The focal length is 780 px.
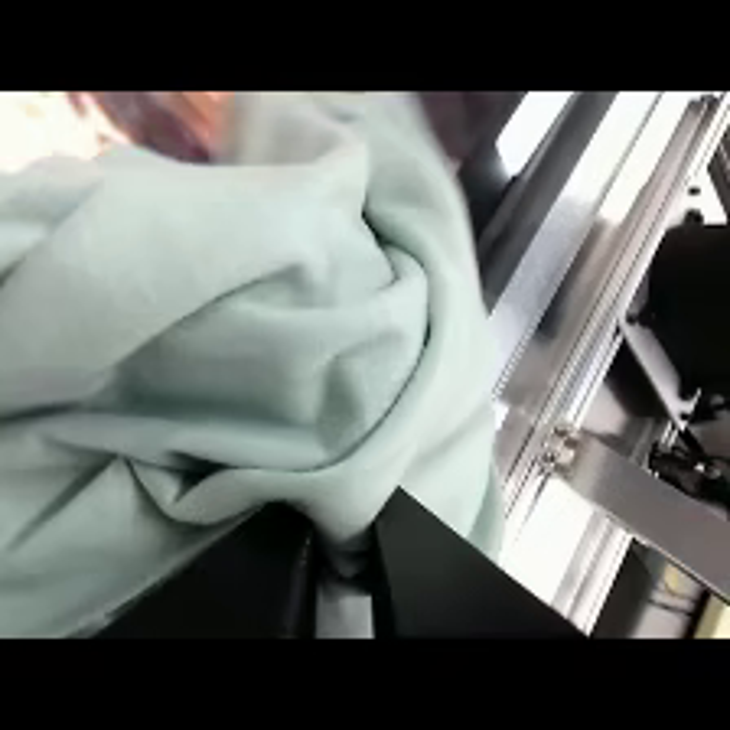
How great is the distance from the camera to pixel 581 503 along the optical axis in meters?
0.574

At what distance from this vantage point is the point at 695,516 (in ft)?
1.433

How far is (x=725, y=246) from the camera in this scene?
0.546 meters

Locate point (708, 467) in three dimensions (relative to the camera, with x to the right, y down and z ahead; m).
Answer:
(0.291, 0.071, 0.617)

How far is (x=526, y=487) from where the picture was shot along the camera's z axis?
0.512 m

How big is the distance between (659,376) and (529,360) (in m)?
0.137

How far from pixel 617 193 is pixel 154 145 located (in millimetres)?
381

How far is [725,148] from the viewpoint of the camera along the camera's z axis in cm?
65.6

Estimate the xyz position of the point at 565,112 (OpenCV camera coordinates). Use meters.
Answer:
(0.152, -0.180, 0.529)

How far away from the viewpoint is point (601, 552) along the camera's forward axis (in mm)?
587

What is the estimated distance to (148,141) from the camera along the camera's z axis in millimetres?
328

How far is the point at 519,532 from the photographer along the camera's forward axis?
0.504m

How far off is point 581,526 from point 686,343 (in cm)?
15.6

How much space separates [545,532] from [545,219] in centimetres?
21.4

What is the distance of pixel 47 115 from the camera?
0.298m

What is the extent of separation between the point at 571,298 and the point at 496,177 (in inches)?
4.56

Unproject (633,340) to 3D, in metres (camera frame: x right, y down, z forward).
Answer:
(0.214, -0.027, 0.570)

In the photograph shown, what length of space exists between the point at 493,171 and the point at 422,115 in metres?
0.070
